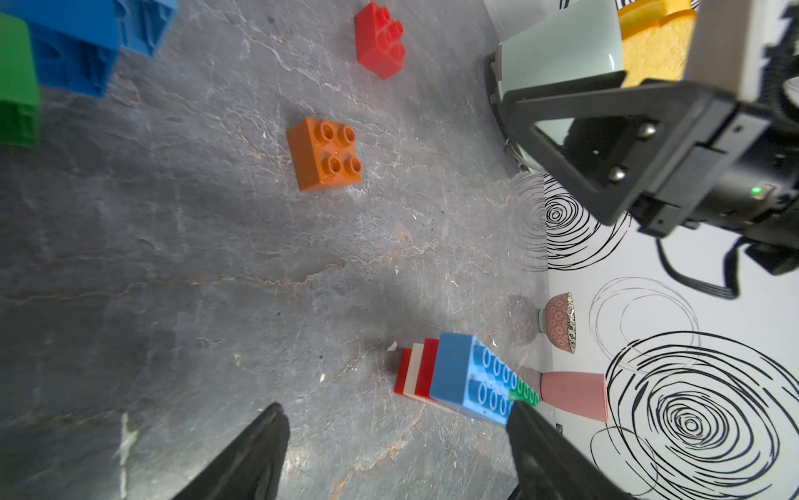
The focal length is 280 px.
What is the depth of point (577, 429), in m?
0.664
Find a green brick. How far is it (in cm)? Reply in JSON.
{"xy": [522, 388], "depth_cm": 19.0}
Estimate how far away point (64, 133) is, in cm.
8.9
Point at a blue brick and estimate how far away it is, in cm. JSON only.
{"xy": [475, 381], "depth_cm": 13.8}
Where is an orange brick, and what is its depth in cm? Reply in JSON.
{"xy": [328, 167], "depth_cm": 14.5}
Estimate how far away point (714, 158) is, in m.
0.129
